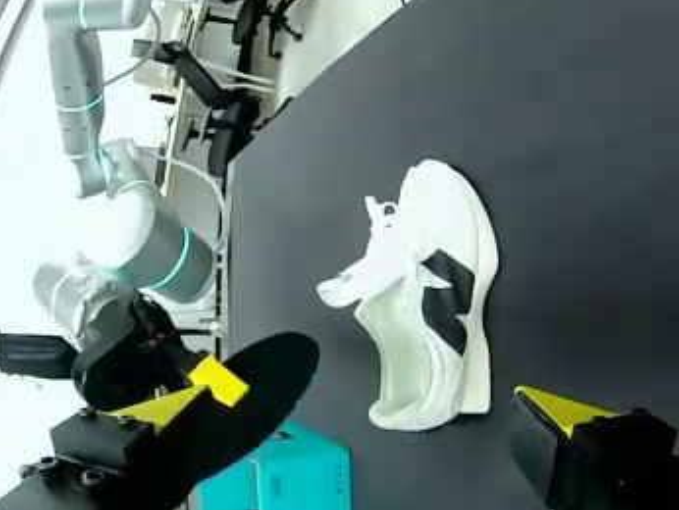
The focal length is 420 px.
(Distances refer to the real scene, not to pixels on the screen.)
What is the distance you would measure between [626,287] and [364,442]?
0.432 metres

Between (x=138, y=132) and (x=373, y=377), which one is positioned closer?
(x=373, y=377)

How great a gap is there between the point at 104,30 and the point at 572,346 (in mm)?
717

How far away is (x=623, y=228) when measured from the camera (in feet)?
0.969

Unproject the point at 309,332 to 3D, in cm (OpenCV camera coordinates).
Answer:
(-5.5, 13.9, 73.5)

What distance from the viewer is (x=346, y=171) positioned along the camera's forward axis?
674 mm

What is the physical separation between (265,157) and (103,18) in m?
0.579

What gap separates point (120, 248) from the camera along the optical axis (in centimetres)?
46.8

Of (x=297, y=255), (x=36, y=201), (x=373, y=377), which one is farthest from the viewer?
(x=36, y=201)

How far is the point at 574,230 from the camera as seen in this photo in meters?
0.338

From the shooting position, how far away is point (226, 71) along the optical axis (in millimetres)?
3170

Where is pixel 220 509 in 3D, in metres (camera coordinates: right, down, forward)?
(-0.289, 0.603, 0.823)

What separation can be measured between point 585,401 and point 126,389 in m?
0.408

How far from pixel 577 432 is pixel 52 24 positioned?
0.699 m

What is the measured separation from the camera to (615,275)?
299 millimetres

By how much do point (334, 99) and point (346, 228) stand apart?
261mm

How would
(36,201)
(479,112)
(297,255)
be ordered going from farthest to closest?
(36,201) > (297,255) > (479,112)

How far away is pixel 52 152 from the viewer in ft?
8.983

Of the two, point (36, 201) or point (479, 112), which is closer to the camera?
point (479, 112)

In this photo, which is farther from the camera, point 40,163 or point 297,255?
point 40,163

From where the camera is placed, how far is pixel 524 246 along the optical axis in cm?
38.4

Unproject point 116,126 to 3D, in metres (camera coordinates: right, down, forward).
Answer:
(-1.894, -1.055, 3.017)

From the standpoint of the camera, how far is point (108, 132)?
9.797 feet
